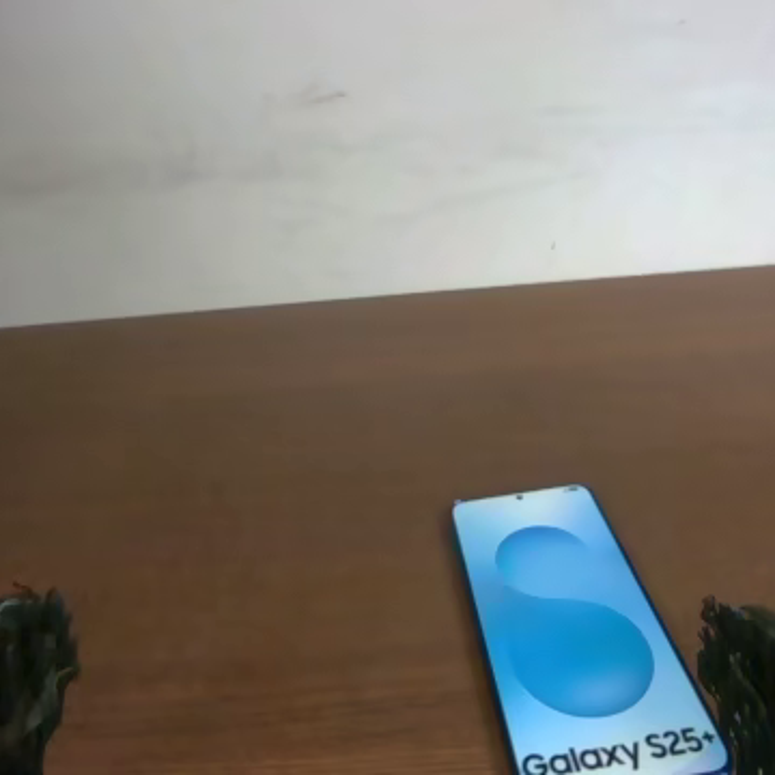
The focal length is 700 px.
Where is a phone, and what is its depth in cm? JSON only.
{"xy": [603, 709], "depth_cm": 25.8}
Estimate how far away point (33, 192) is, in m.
0.572
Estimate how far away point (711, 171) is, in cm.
57.3
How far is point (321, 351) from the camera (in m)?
0.544
